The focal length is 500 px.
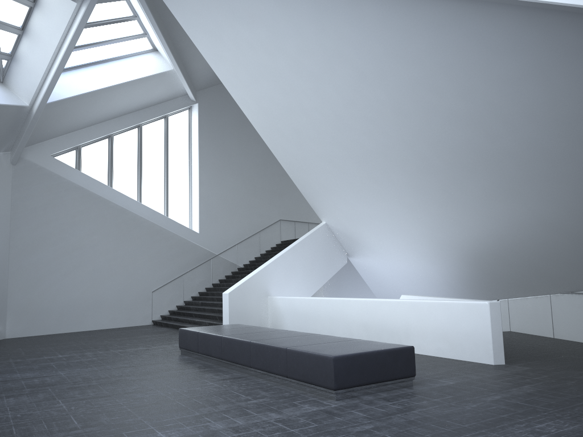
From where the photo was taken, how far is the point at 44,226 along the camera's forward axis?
17.1m

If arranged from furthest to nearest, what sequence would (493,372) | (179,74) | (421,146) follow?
(179,74) → (421,146) → (493,372)

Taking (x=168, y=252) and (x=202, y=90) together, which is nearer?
(x=168, y=252)

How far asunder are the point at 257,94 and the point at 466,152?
21.0ft

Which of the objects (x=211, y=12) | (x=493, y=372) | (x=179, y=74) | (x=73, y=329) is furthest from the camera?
(x=179, y=74)

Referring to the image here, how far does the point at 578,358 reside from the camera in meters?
9.32

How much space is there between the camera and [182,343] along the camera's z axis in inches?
438

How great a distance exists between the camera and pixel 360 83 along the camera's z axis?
10541mm

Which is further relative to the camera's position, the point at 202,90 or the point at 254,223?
the point at 254,223

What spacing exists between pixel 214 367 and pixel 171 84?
14206 millimetres

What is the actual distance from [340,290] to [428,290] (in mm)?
9315

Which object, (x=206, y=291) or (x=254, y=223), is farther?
(x=254, y=223)

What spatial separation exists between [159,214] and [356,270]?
1045cm

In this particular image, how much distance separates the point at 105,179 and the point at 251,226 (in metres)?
7.40

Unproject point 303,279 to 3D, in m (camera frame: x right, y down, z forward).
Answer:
(0.40, 2.12, 17.46)

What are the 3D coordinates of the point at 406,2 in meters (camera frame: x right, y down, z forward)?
(1.83, -3.43, 8.01)

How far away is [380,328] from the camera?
1130 cm

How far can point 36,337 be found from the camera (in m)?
15.9

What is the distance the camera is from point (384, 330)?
441 inches

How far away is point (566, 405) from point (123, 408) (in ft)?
17.8

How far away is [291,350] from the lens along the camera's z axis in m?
7.42

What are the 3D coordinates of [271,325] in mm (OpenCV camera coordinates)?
(-618, 3264, 15436)

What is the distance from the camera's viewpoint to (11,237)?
1626 cm
